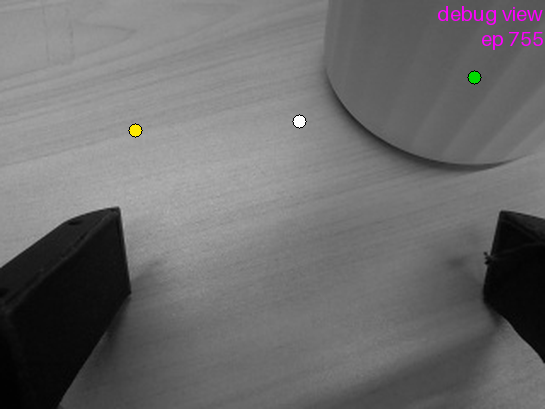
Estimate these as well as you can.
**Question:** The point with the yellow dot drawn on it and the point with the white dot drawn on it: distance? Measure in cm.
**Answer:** 5.5

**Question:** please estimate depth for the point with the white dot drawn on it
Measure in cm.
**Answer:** 12.4

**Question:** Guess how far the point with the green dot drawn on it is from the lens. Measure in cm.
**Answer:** 8.4

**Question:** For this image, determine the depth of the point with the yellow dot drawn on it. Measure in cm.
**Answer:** 12.3

